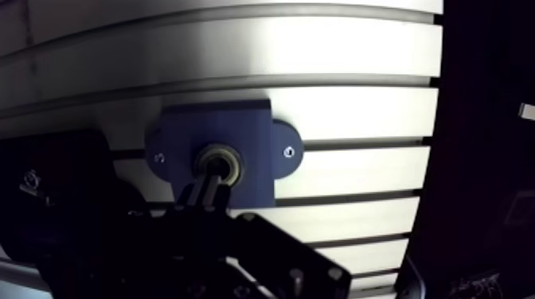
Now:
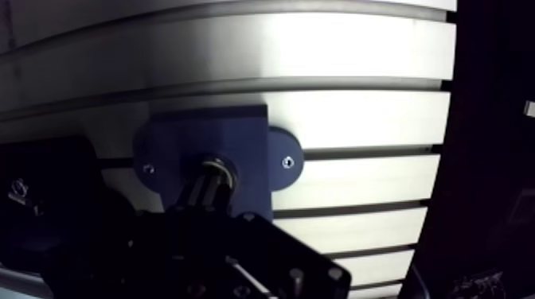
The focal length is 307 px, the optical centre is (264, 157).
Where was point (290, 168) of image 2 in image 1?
[291, 158]
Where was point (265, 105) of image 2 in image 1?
[268, 99]
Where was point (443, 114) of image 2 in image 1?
[432, 108]
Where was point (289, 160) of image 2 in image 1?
[290, 150]
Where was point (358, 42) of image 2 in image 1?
[352, 43]
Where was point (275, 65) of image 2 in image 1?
[276, 63]
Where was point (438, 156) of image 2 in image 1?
[428, 148]
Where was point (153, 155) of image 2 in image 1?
[165, 144]
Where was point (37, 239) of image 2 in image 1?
[45, 231]
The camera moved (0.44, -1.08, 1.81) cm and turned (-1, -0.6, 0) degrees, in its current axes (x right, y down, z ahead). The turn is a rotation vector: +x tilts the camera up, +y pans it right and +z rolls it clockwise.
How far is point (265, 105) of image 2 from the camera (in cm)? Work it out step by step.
In image 1: (268, 99)
Lens distortion: small
With the camera's turn undone = (268, 99) rotated by (1, 0.6, 0) degrees = (271, 93)
Disparity in y = 93 - 105 = -12 px
Pixels from centre = 93 - 157 = -64 px
Depth = (focal length × move down - pixels from centre × move ahead) / disparity = (307 × (-1.08) - (-64) × 1.81) / (-12) = (-331.56 - (-115.84)) / (-12) = -215.72 / (-12) = 18.0 cm
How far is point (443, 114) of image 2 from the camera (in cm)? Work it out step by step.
In image 1: (432, 108)
Lens distortion: too large to triangulate
Estimated depth ≈ 19.4 cm
